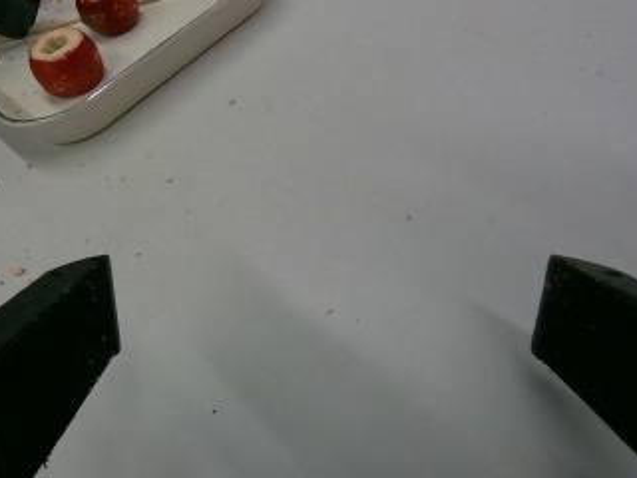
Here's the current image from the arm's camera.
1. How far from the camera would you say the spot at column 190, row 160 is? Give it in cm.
16.0cm.
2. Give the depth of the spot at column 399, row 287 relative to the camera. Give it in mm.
120mm.
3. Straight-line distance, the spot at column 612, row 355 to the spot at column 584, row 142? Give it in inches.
3.5in.
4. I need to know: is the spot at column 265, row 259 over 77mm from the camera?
Yes.
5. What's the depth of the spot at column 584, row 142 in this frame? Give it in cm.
14.0cm.
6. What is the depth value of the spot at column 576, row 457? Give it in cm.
9.4cm.
